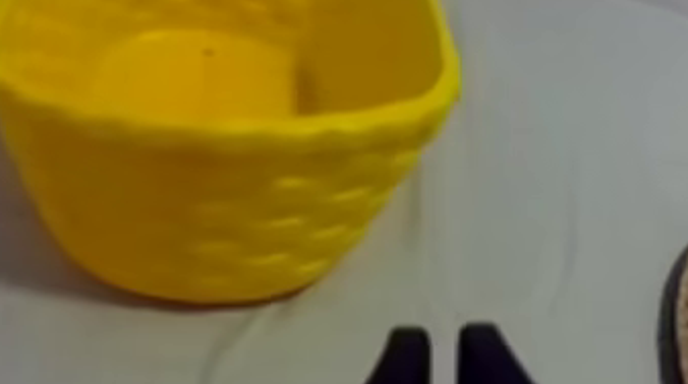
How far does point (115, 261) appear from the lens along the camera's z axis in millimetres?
333

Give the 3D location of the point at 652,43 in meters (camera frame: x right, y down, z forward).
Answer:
(0.276, -0.136, 0.663)

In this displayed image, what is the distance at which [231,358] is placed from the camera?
13.36 inches

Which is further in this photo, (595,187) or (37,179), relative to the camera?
(595,187)

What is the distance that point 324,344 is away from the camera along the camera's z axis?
13.95 inches

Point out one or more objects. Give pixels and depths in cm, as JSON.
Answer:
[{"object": "basket", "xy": [216, 70], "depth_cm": 46.3}]

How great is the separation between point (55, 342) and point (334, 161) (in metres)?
0.151

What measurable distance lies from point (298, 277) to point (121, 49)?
0.196m

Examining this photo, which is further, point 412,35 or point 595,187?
point 595,187

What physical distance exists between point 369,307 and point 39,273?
0.161 m

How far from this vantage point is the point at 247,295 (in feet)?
1.161

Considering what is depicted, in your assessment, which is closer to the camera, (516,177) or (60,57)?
(60,57)

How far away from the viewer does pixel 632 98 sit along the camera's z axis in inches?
22.83

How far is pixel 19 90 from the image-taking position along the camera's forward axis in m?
0.268

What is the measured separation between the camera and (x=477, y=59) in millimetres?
579

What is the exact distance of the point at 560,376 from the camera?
14.17 inches

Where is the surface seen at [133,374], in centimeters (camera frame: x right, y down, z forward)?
(-9.1, 7.7, 32.3)

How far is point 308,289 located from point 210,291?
0.054m
